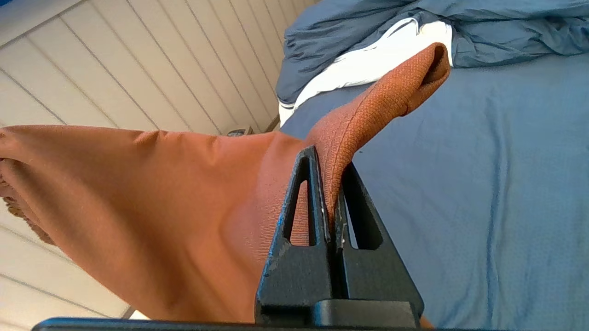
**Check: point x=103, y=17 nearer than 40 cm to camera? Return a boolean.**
false

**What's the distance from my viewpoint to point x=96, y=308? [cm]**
I'd estimate 117.0 cm.

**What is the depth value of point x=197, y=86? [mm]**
1359 mm from the camera.

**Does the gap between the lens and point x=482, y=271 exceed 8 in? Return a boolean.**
true

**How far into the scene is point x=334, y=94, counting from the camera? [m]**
It's roughly 0.941 m from the lens.

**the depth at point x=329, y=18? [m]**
It's roughly 0.912 m from the lens.

